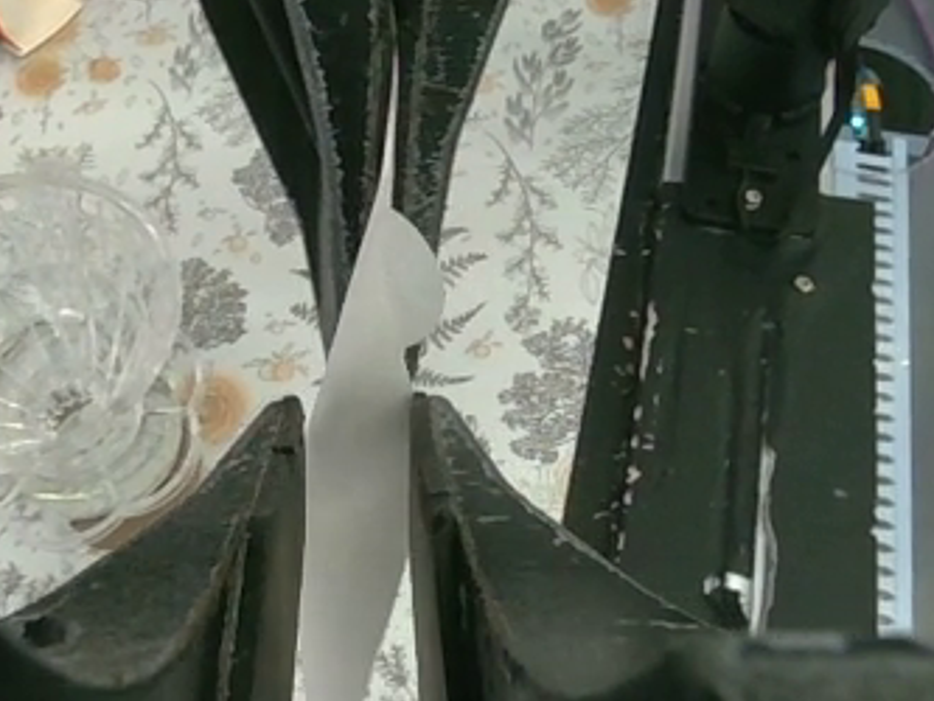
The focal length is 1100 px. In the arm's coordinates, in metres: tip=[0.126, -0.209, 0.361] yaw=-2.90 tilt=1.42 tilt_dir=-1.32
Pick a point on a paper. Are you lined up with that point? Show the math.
Paper: at (360, 483)
Going straight down, the gripper lands at: (356, 446)
Gap right in the picture ≈ 0.000 m
Gap up in the picture ≈ -0.003 m
Picture right, in the arm's axes = (cos(yaw), sin(yaw)) = (cos(-2.90), sin(-2.90)) = (-0.971, -0.239)
Picture up, in the arm's axes = (-sin(yaw), cos(yaw)) = (0.239, -0.971)
Move = gap right × picture right + gap up × picture up = 0.000 × (-0.971, -0.239) + (-0.003) × (0.239, -0.971) = (-0.001, 0.003) m
Target = tip + move = (0.126, -0.209) + (-0.001, 0.003) = (0.125, -0.206) m
Distance to move = √((-0.001)² + 0.003²) = 0.003 m
Lined up (within 0.02 m)? 0.003 < 0.02, so yes
